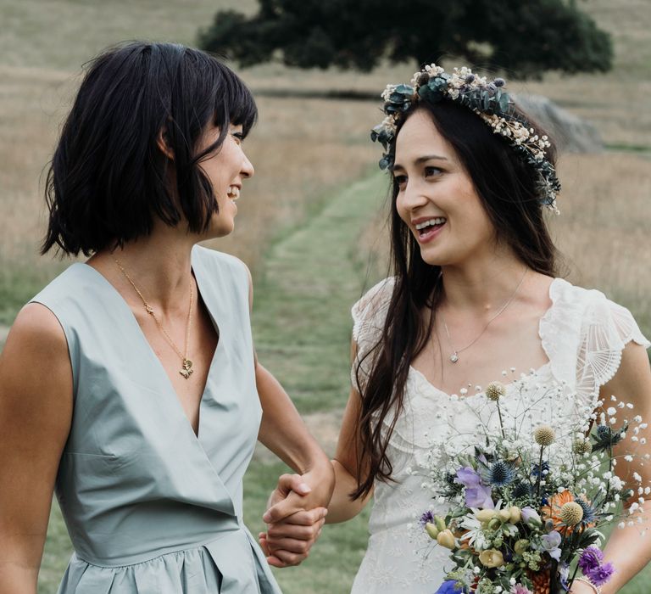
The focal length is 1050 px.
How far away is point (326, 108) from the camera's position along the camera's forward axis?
121ft

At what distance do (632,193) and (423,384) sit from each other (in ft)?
54.7

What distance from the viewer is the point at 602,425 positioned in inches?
90.6

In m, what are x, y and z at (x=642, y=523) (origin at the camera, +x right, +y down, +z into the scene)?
(0.83, 0.59, 2.74)

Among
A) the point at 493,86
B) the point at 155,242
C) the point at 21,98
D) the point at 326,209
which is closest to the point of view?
the point at 155,242

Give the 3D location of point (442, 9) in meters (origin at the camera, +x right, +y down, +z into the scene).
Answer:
(5.45, -13.33, 48.81)

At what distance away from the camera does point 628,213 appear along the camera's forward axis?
1648cm

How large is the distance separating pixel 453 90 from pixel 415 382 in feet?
2.74

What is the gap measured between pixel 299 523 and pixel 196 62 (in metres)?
1.24

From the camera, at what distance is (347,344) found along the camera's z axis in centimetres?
991

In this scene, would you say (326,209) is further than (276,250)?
Yes

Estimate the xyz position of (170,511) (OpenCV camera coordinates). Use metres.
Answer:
(-0.35, 0.49, 2.39)

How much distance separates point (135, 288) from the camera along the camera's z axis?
8.30 feet

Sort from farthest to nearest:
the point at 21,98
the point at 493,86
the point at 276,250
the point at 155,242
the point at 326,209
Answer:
1. the point at 21,98
2. the point at 326,209
3. the point at 276,250
4. the point at 493,86
5. the point at 155,242

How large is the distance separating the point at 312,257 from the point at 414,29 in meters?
39.1

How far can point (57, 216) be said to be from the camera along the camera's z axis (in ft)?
8.17

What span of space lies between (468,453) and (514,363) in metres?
0.66

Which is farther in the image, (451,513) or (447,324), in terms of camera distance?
(447,324)

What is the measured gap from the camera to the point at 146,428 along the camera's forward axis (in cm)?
231

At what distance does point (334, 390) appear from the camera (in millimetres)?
8297

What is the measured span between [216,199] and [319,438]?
4.85 metres

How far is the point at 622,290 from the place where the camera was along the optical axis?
34.2 feet

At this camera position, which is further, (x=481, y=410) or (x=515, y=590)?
(x=481, y=410)
